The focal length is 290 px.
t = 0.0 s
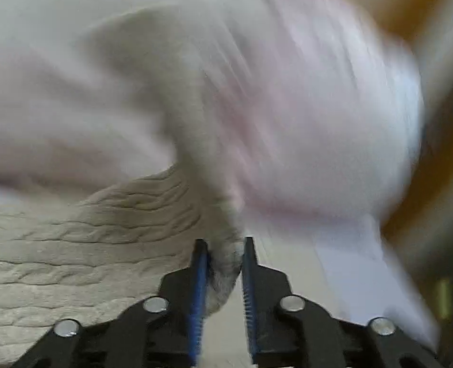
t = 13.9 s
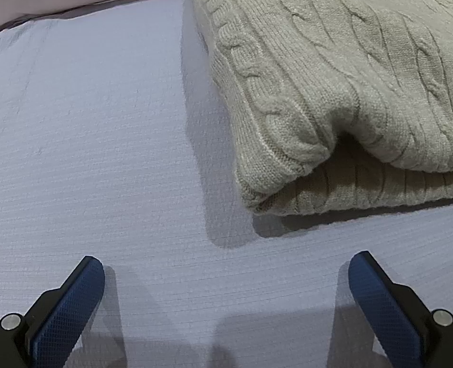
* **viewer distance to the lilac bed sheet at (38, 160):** 15.5 centimeters.
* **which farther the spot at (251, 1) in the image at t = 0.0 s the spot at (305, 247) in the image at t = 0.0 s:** The spot at (305, 247) in the image at t = 0.0 s.
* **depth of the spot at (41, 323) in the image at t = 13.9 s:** 6.7 centimeters.
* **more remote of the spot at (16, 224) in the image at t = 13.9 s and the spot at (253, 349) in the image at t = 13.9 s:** The spot at (16, 224) in the image at t = 13.9 s.
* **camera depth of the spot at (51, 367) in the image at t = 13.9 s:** 6.3 centimeters.
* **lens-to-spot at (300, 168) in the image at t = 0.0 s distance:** 42.2 centimeters.
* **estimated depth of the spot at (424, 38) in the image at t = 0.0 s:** 52.4 centimeters.
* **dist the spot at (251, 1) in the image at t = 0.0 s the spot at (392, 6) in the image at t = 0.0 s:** 39.1 centimeters.
